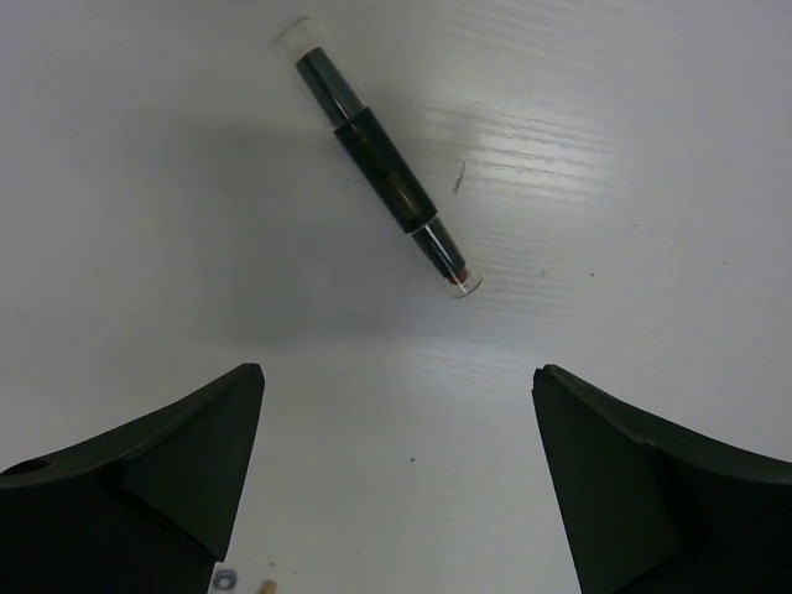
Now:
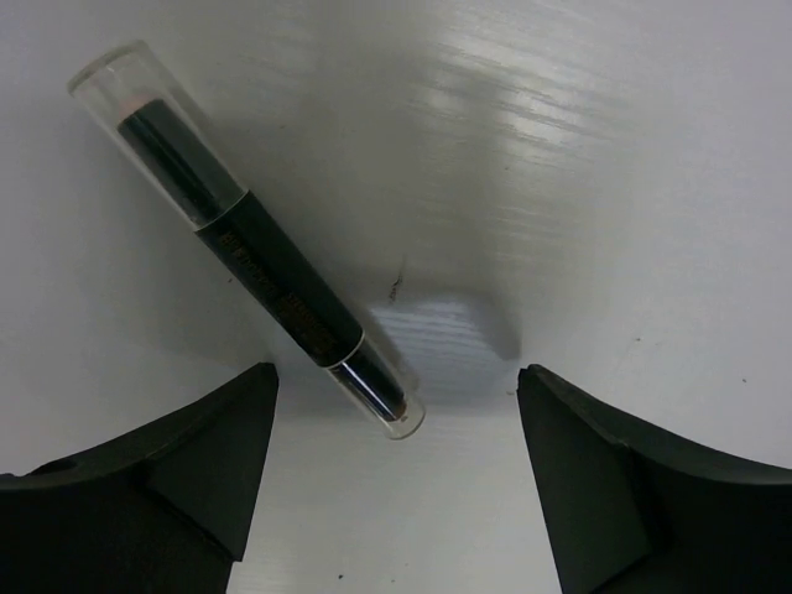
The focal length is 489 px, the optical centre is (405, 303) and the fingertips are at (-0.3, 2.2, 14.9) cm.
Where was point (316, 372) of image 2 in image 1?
[402, 248]
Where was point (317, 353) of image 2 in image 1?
[407, 219]
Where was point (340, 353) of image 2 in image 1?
[425, 216]
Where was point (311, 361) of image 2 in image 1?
[400, 231]
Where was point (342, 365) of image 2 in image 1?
[424, 228]
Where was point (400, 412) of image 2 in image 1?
[462, 278]
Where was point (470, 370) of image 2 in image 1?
[513, 252]
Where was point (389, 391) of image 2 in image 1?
[455, 256]
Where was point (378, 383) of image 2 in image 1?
[448, 248]
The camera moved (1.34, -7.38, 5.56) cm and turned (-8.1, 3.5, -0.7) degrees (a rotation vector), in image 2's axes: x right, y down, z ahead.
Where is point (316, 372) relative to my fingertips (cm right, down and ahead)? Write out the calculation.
In image 1: (402, 248)
Lens distortion: small
Without the rotation = (402, 248) rotated by (8.1, -3.5, 0.7) degrees = (373, 176)
Disparity in y = 176 - 372 = -196 px
Pixels from centre = 176 - 303 = -127 px
Depth = (focal length * move down - pixels from centre * move ahead) / disparity = (489 * (-7.38) - (-127) * 5.56) / (-196) = (-3608.82 - (-706.12)) / (-196) = -2902.7 / (-196) = 14.8 cm
Right of the camera = (x - centre x) * depth / focal length = (316 - 405) * 14.8 / 489 = -2.7 cm
Down from the camera = (y - centre y) * depth / focal length = (372 - 303) * 14.8 / 489 = 2.1 cm
Offset = (right, down, depth) - fingertips = (-2.7, 2.1, 14.8) - (-0.3, 2.2, 14.9) = (-2.4, -0.1, -0.1) cm
Between the fingers? maybe
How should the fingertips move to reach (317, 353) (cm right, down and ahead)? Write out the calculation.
In image 1: (407, 219)
Lens distortion: small
Without the rotation = (407, 219) rotated by (8.1, -3.5, 0.7) degrees = (378, 145)
Disparity in y = 145 - 353 = -208 px
Pixels from centre = 145 - 303 = -158 px
Depth = (focal length * move down - pixels from centre * move ahead) / disparity = (489 * (-7.38) - (-158) * 5.56) / (-208) = (-3608.82 - (-878.48)) / (-208) = -2730.34 / (-208) = 13.1 cm
Right of the camera = (x - centre x) * depth / focal length = (317 - 405) * 13.1 / 489 = -2.4 cm
Down from the camera = (y - centre y) * depth / focal length = (353 - 303) * 13.1 / 489 = 1.3 cm
Offset = (right, down, depth) - fingertips = (-2.4, 1.3, 13.1) - (-0.3, 2.2, 14.9) = (-2.1, -0.9, -1.8) cm
Between the fingers? no
